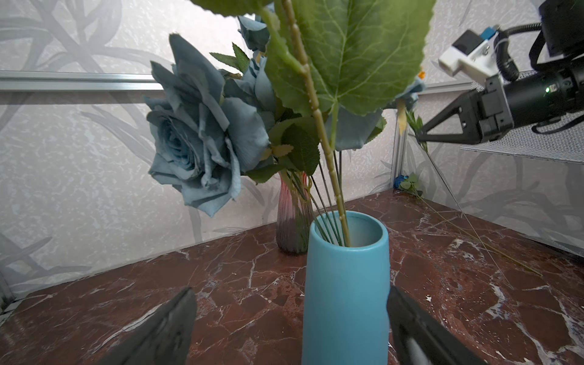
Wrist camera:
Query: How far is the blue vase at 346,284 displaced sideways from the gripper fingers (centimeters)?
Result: right: 4.4 centimetres
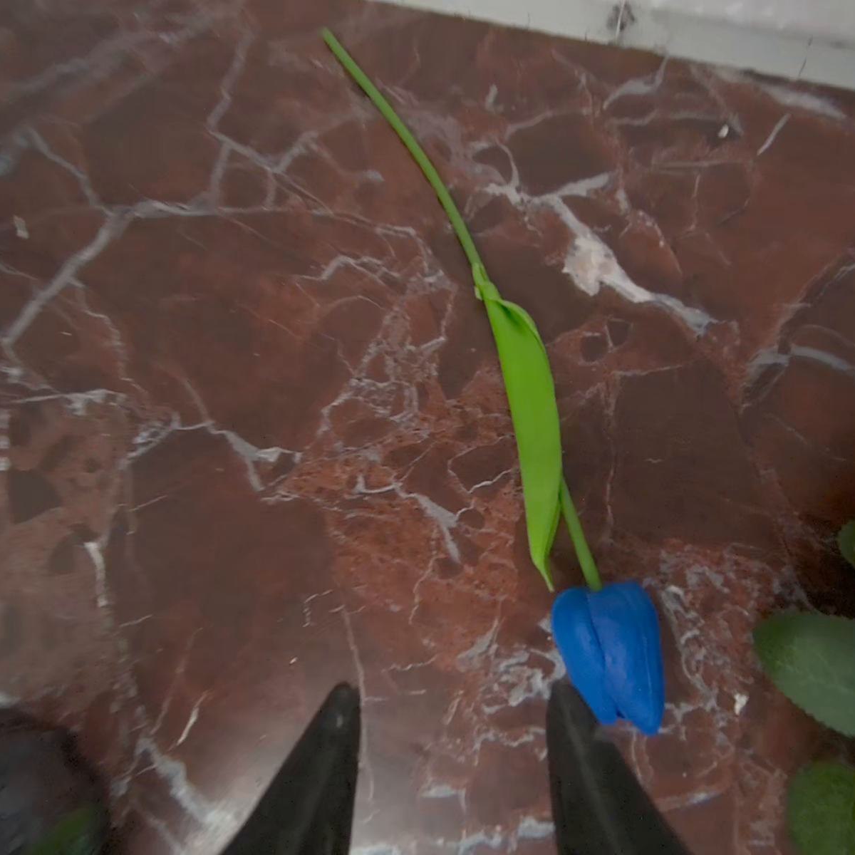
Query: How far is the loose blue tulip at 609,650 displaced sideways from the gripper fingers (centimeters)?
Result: right: 5.0 centimetres
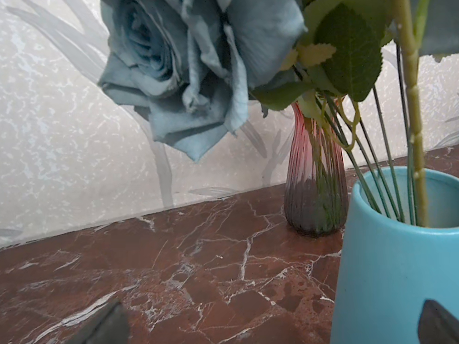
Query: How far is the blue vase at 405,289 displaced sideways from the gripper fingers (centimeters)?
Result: right: 6.3 centimetres
